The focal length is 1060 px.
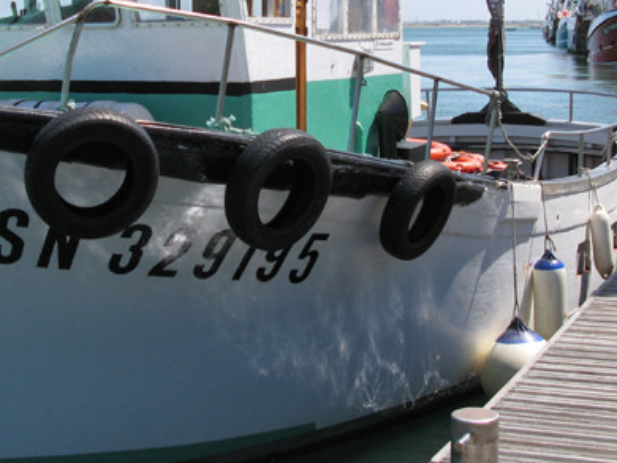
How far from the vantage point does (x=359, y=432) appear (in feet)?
23.4

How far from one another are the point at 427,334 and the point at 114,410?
2556 millimetres

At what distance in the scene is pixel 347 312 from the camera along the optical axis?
6.52 m

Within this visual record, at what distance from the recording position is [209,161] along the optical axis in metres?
5.23

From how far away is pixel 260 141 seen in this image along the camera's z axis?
5243 millimetres

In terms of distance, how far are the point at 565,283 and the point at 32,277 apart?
15.5ft

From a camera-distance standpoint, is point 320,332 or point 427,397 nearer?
point 320,332

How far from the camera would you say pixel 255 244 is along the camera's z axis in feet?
17.5

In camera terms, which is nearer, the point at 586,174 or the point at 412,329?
the point at 412,329

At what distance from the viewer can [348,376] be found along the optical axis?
6.79m

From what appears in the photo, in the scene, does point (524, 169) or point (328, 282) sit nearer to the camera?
point (328, 282)

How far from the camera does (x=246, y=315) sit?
19.3 ft

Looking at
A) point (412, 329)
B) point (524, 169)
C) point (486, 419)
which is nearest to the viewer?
point (486, 419)

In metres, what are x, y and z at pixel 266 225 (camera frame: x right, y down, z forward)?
(-0.22, -0.03, 5.46)

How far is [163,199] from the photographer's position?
204 inches

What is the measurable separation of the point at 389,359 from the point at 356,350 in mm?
415

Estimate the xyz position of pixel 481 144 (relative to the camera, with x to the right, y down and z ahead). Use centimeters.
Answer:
(190, -96, 1178)

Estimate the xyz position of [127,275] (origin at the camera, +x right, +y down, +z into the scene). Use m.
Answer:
(-0.91, 0.22, 5.31)

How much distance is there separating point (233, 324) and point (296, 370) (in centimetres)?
71

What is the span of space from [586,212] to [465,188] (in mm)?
2612

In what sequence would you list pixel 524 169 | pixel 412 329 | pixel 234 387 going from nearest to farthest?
pixel 234 387 → pixel 412 329 → pixel 524 169

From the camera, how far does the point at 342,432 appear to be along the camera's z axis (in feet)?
22.9

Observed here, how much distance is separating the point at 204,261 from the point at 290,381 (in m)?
1.21
